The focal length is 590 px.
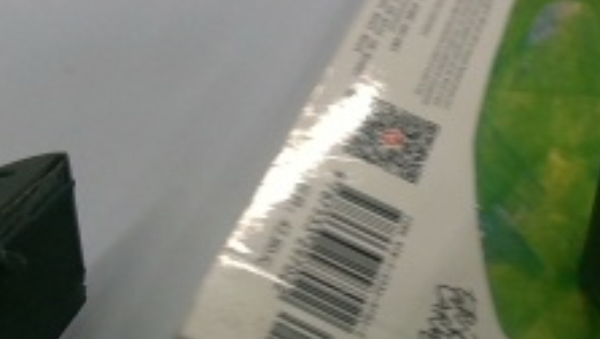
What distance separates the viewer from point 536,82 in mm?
119

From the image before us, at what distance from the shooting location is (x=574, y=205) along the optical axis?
0.348 feet

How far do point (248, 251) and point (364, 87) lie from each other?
4.1 cm

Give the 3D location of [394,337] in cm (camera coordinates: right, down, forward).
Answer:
(1.5, 2.7, 9.2)

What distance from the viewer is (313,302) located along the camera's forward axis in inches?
3.68

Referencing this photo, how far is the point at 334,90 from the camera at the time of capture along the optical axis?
4.47 inches

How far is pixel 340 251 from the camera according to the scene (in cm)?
9.8

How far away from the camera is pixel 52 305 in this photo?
81mm

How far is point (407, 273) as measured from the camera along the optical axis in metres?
0.097

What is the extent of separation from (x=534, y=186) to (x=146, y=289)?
0.074m

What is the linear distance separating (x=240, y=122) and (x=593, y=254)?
0.072 metres

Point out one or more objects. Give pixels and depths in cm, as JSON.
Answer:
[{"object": "book", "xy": [590, 138], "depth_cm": 11.4}]

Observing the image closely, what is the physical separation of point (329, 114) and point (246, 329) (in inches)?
1.70

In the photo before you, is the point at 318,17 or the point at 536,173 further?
the point at 318,17

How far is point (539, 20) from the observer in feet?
0.421

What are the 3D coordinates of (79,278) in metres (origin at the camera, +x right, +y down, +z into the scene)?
(-0.034, 0.017, 0.088)
